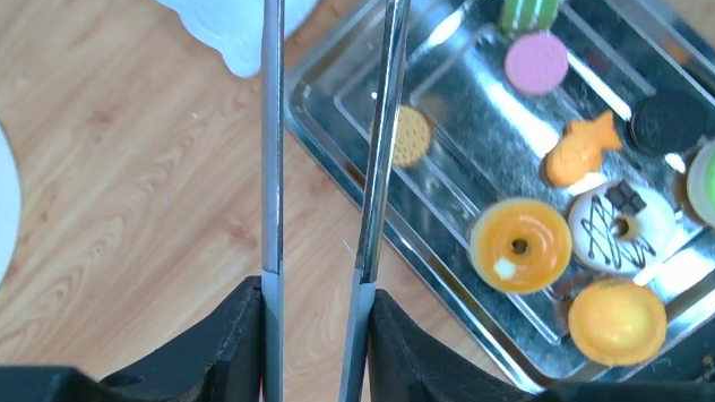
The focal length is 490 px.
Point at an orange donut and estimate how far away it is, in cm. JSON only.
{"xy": [520, 237], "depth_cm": 35.3}
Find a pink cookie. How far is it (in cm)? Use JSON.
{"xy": [536, 58], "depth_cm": 36.6}
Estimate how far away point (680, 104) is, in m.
0.339
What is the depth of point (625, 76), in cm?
35.8
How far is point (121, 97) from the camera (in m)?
0.457
